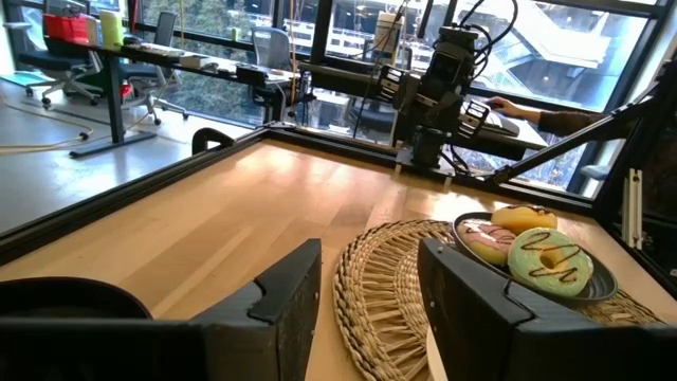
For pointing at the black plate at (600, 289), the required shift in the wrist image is down.
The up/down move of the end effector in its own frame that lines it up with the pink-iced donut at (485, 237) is 14 cm down.
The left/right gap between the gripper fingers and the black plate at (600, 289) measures 29 cm right.
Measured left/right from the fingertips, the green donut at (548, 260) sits 22 cm right.
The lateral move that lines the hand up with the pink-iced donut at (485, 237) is 17 cm right.
